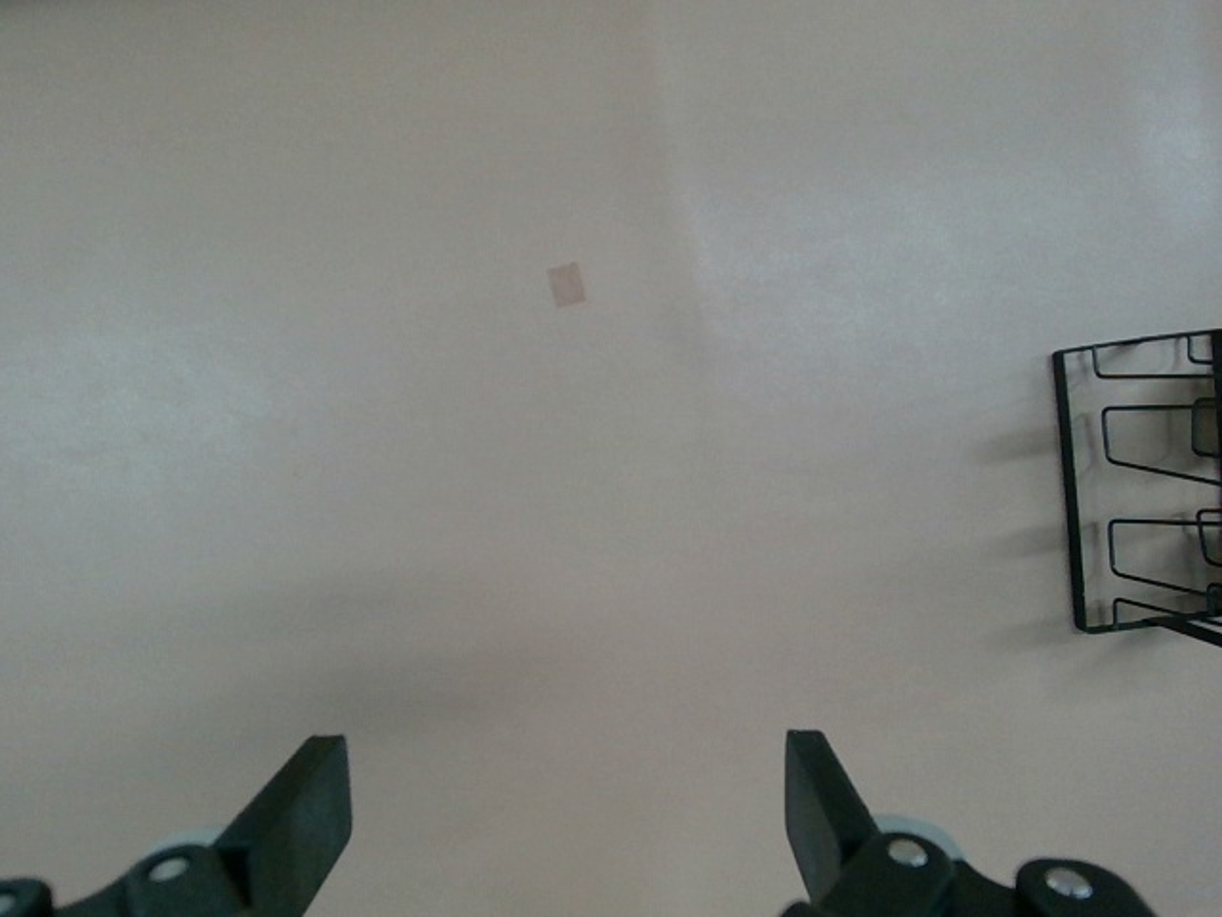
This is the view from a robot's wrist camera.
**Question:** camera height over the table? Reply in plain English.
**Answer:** The camera is 56.9 centimeters above the table.

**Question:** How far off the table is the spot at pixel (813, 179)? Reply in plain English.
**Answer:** Relative to the table, the height of the spot at pixel (813, 179) is 0.0 centimeters.

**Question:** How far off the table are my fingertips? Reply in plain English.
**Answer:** The fingertips are 40.9 centimeters off the table.

